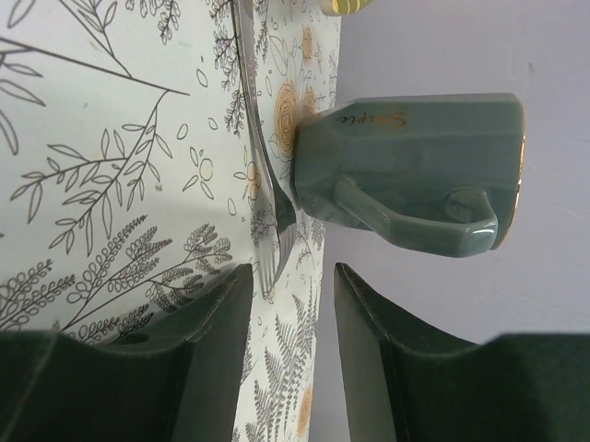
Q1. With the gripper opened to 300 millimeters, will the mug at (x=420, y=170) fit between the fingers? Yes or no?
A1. Yes

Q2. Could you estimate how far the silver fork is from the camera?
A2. Approximately 181 millimeters

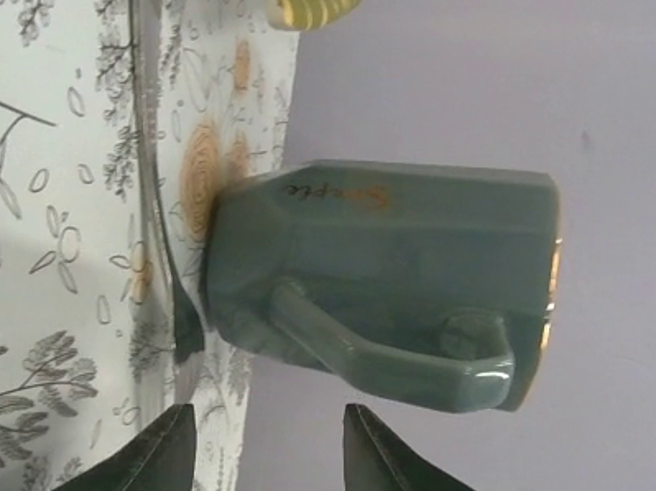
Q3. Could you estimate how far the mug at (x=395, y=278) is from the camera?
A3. Approximately 197 millimeters

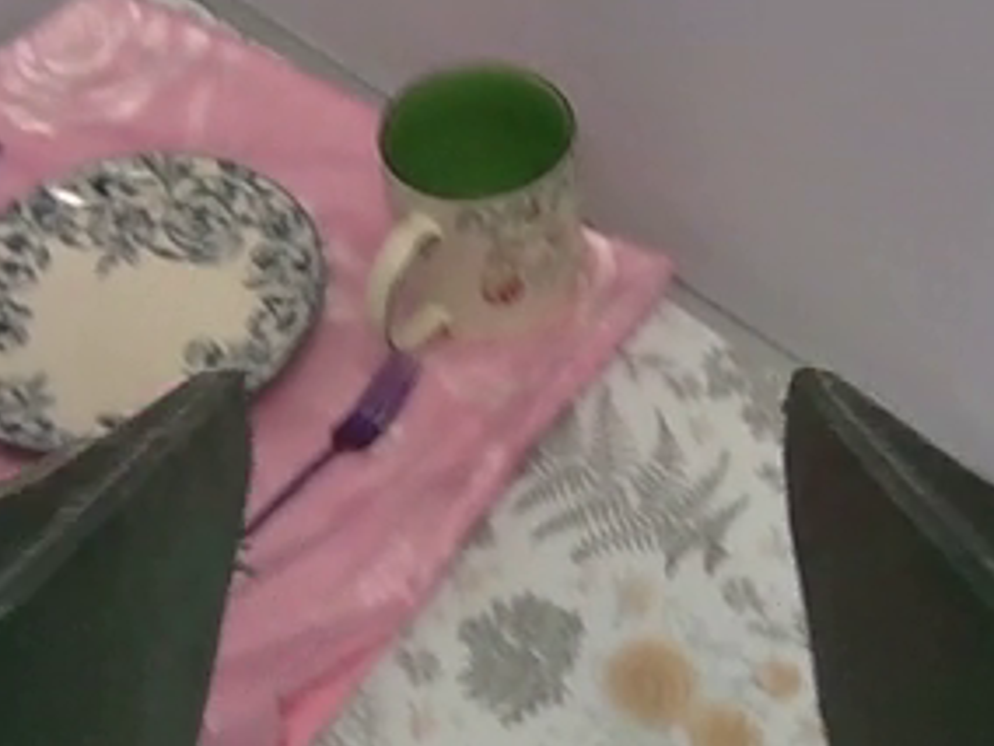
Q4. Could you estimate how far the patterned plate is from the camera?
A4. Approximately 778 millimeters

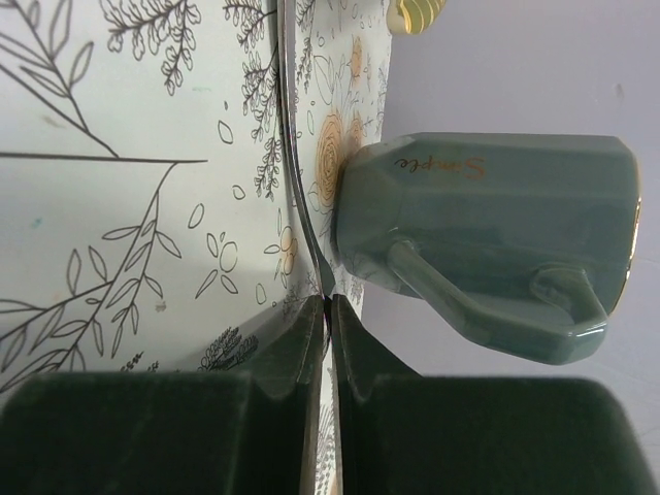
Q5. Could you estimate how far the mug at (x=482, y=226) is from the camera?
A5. Approximately 151 millimeters

